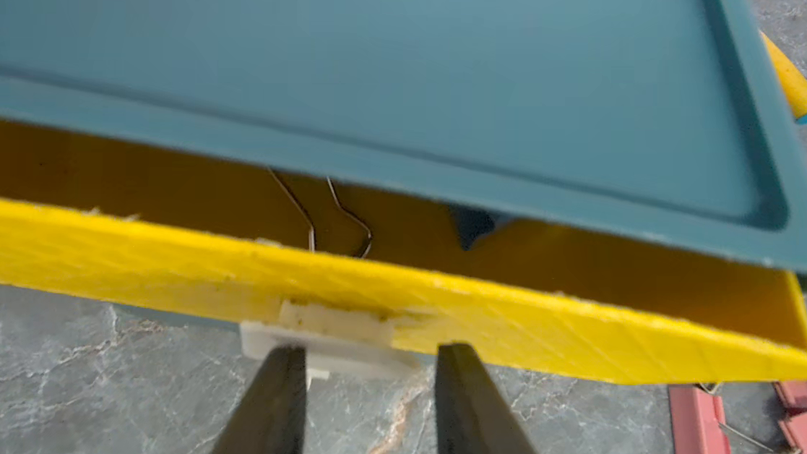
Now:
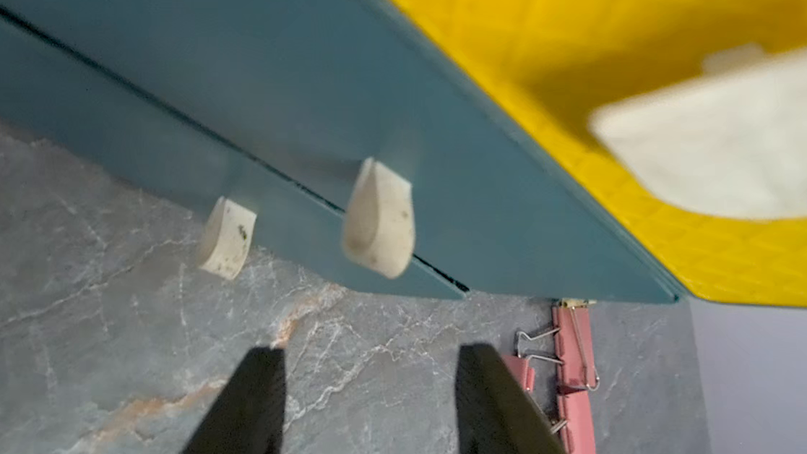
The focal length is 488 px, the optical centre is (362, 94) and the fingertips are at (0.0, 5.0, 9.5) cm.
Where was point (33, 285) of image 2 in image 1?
[205, 420]
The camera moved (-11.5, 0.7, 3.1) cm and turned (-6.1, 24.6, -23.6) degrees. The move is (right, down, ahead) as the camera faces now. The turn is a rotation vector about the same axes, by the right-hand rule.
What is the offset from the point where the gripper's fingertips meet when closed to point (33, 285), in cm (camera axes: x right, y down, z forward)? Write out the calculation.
In image 1: (205, 420)
Lens distortion: small
Without the rotation = (205, 420) rotated by (6.1, -24.6, 23.6) degrees = (-217, 286)
Shift in x = -217 − 33 = -250 px
Pixels from centre = -217 − 362 = -579 px
Depth = (focal length × move right − pixels from centre × move ahead) ÷ shift = (488 × (-11.5) − (-579) × 3.1) ÷ (-250) = (-5612 − (-1794.9)) ÷ (-250) = -3817.1 ÷ (-250) = 15.3 cm
Right of the camera ≈ -10.4 cm
Down from the camera ≈ 5.6 cm
Offset = (right, down, depth) − fingertips = (-10.4, 5.6, 15.3) − (0.0, 5.0, 9.5) = (-10.4, 0.6, 5.8) cm
Between the fingers? no
